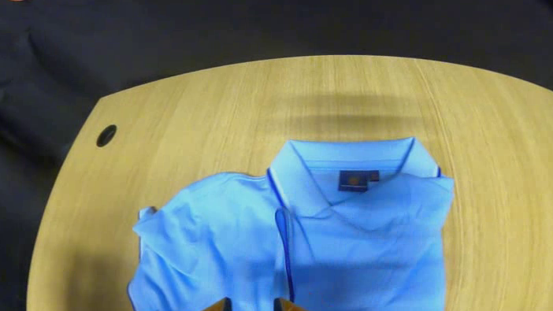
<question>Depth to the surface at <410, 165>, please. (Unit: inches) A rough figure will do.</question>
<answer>Around 9 in.</answer>
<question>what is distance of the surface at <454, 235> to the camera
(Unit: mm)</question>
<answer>Around 190 mm.</answer>
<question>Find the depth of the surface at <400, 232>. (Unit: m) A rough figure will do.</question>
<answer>Around 0.20 m.</answer>
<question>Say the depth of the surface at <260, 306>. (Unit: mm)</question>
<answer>Around 191 mm.</answer>
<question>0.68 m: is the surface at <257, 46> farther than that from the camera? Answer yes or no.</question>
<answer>No.</answer>
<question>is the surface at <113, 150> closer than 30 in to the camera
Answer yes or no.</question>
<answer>Yes.</answer>
